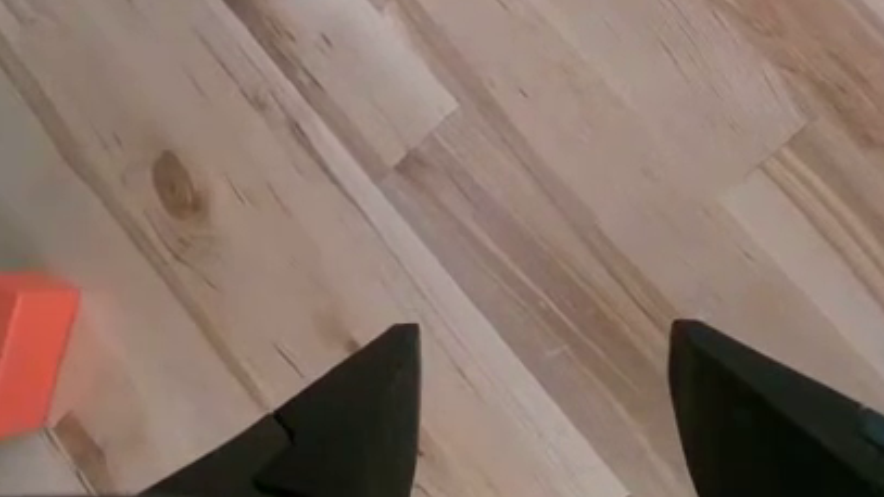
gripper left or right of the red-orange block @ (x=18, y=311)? Right
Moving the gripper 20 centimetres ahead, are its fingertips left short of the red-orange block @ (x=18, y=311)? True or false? False
